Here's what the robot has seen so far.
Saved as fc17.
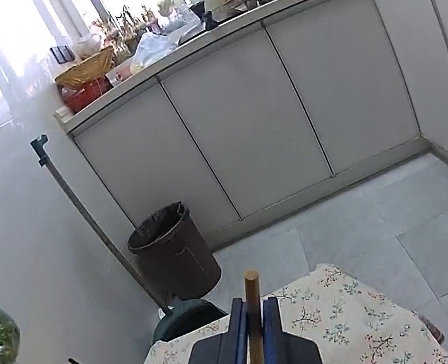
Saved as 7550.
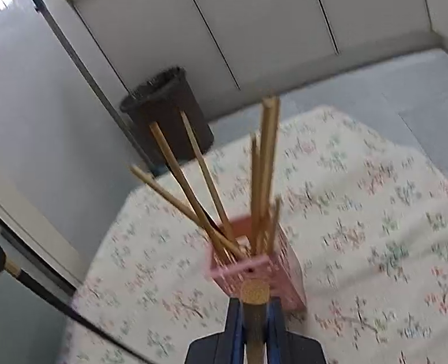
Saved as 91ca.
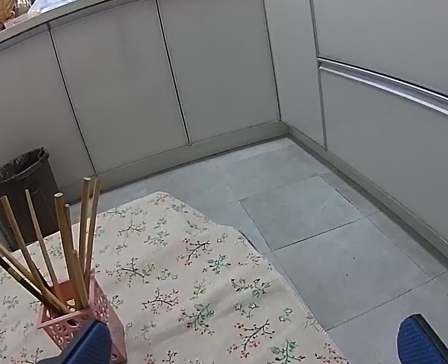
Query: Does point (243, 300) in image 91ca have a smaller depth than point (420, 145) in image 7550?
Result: yes
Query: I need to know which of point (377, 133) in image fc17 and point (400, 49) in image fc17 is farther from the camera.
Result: point (377, 133) in image fc17
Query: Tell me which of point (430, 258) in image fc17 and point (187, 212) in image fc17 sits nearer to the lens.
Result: point (430, 258) in image fc17
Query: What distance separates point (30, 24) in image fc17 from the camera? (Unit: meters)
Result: ~1.30m
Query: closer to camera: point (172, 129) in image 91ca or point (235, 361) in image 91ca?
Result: point (235, 361) in image 91ca
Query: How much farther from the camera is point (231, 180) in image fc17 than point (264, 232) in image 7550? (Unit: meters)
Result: 1.00m
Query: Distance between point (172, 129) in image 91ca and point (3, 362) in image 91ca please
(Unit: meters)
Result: ~1.12m
